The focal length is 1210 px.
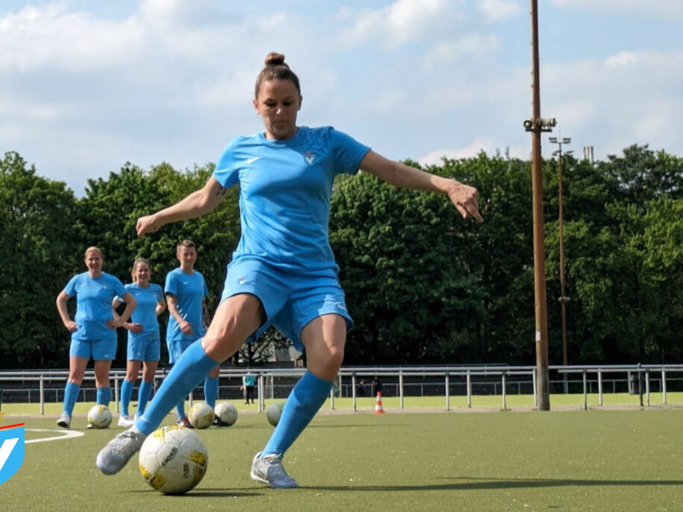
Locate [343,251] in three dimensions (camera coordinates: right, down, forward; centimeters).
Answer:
(11, -25, 6213)

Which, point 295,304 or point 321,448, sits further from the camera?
point 321,448

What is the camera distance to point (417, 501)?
6.10 metres

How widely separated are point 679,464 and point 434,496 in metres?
2.99

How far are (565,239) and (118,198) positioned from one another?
23697mm

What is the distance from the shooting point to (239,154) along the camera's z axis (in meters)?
7.28

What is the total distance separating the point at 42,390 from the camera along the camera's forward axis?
1034 inches

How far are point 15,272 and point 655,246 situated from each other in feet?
112

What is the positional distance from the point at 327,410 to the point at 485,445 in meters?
15.4

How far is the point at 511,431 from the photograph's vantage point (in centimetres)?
1427

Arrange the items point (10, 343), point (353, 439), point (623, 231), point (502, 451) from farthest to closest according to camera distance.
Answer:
1. point (623, 231)
2. point (10, 343)
3. point (353, 439)
4. point (502, 451)

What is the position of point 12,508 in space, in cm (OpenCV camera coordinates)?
(-159, 122, 585)

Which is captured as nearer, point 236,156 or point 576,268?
point 236,156

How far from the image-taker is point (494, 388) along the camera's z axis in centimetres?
3677

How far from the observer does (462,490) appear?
21.9 ft

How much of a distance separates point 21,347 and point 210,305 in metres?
10.8

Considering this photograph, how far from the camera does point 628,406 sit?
2616 cm

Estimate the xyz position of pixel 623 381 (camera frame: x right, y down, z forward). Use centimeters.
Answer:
(745, 330, 3211)

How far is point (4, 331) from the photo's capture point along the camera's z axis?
5752 cm

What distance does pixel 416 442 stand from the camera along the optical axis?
39.3 feet

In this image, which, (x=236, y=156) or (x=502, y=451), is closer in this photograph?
(x=236, y=156)

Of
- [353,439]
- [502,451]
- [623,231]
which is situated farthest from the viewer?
[623,231]

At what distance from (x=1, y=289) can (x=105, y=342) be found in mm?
46412
